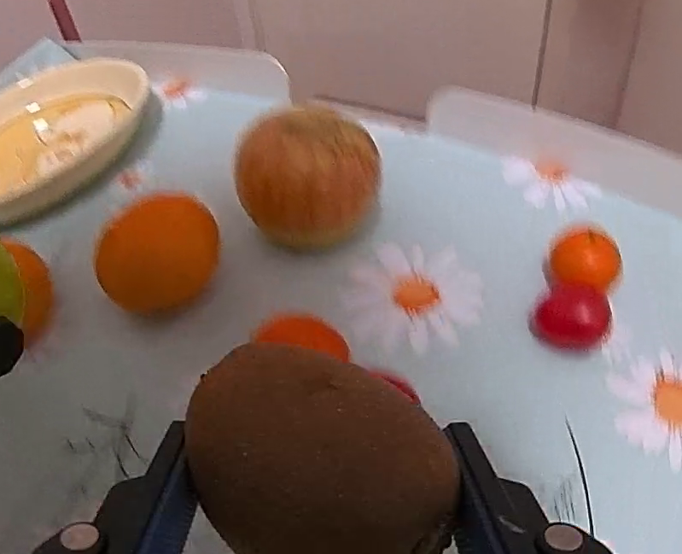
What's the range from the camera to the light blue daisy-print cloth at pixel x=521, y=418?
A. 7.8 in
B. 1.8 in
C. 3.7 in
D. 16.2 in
A. 7.8 in
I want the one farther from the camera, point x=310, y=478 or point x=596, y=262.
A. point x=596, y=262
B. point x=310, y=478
A. point x=596, y=262
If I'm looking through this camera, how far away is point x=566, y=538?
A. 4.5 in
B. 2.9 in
B. 2.9 in
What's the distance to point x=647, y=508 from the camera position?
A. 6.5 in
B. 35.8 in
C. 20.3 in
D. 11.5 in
A. 6.5 in
